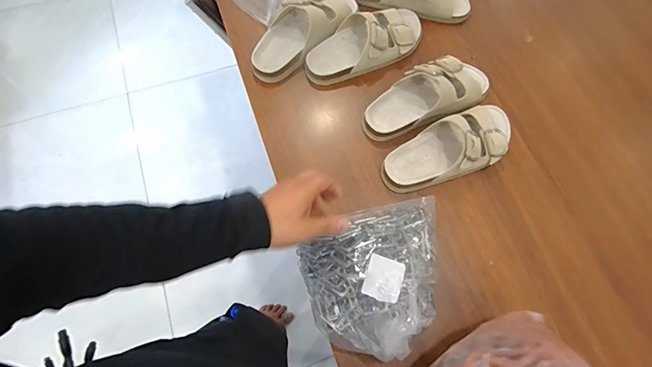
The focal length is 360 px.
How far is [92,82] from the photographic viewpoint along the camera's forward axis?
1463 millimetres

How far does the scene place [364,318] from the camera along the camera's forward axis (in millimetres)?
480

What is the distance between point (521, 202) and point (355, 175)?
10.82 inches

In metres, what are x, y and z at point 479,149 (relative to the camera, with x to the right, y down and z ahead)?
(0.241, -0.053, 0.548)

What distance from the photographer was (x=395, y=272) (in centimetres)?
49.0

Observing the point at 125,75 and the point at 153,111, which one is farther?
the point at 125,75

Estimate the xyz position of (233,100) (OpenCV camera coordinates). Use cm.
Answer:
(-35.9, -32.8, 142.3)

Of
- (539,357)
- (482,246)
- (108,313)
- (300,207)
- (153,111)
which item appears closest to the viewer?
(539,357)

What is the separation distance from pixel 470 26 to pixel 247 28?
1.436ft

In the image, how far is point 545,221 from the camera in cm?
56.0

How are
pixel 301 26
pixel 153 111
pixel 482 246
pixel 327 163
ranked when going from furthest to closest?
pixel 153 111
pixel 301 26
pixel 327 163
pixel 482 246

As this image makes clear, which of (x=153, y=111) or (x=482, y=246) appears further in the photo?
(x=153, y=111)

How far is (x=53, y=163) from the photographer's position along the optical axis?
47.35 inches

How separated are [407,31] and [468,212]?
0.34 metres

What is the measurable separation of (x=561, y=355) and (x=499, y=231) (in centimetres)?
23.6

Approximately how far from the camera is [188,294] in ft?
3.87

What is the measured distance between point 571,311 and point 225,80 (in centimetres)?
134.0

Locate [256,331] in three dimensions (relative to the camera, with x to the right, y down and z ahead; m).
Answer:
(-0.100, 0.213, 0.541)

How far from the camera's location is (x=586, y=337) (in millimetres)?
511

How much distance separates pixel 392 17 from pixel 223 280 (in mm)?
942

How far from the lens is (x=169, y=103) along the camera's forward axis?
139.1cm

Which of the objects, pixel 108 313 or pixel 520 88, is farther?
pixel 108 313

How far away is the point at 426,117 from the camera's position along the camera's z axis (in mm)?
597
